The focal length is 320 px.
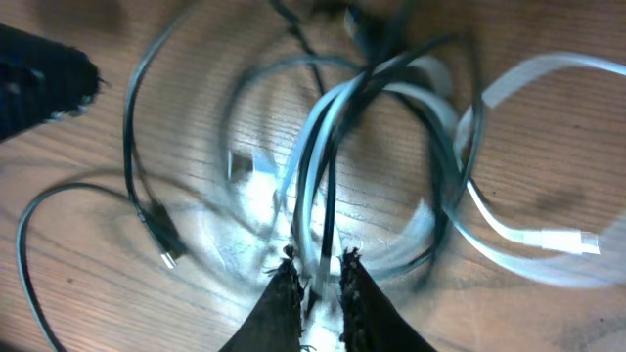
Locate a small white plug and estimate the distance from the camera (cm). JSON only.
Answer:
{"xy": [565, 241], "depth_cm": 18.6}

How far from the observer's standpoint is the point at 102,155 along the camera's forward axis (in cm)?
22.1

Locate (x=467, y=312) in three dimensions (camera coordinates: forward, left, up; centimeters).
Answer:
(20.7, -10.3, -9.1)

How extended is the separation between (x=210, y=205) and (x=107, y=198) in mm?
81

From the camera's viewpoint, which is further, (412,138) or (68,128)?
(68,128)

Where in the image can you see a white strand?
[517, 233]

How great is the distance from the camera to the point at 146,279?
24.2 centimetres

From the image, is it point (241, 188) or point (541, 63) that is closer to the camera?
point (541, 63)

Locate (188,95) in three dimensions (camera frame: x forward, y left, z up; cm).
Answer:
(20.0, 7.7, 5.0)

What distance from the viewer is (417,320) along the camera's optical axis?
0.703 feet

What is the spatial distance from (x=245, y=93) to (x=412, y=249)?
0.14 meters

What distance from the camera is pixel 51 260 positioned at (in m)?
0.25

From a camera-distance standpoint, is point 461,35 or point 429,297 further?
point 429,297

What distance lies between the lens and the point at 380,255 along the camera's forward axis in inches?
8.14

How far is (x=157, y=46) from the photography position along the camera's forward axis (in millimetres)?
195

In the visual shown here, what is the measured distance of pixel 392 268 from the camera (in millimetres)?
208

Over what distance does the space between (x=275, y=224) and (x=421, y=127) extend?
0.11 metres

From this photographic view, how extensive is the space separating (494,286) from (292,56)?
0.623 feet

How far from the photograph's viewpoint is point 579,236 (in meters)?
0.18
